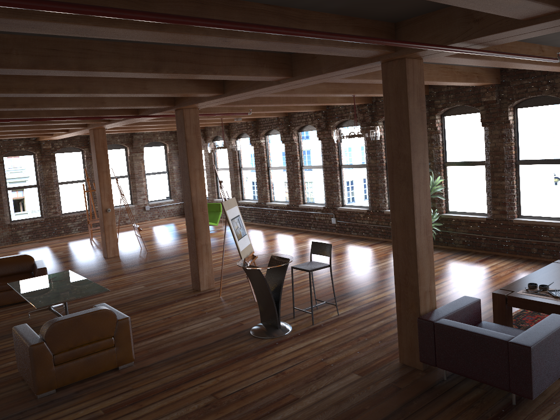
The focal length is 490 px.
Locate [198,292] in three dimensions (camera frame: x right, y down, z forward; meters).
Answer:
(-1.36, 1.39, 8.35)

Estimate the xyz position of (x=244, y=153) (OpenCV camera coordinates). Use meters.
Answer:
(-1.12, -1.77, 15.43)

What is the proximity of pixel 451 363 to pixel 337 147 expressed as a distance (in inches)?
322

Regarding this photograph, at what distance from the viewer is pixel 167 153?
1796 centimetres

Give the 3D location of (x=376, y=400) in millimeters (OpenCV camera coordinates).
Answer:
(866, 1715, 4518)

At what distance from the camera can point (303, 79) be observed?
18.1 ft

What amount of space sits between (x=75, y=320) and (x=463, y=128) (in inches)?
304

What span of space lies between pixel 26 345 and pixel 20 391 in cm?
58

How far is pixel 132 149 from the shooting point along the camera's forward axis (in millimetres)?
16965

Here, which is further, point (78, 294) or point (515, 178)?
point (515, 178)

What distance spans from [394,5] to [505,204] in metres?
6.23

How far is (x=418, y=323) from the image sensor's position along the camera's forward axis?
4.79 m

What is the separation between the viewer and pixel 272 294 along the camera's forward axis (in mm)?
6141

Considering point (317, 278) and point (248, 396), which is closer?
point (248, 396)

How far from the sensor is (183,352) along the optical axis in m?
5.92

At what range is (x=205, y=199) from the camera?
8.36 meters

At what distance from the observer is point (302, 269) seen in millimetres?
6494

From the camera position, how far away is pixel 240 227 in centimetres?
789

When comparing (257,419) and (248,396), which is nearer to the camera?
(257,419)

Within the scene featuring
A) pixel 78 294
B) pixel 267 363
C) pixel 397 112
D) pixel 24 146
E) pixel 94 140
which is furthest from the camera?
pixel 24 146

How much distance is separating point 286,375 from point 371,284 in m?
3.23

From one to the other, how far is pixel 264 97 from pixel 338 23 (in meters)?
5.10

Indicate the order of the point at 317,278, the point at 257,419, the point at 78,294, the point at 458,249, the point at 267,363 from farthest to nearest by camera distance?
the point at 458,249
the point at 317,278
the point at 78,294
the point at 267,363
the point at 257,419
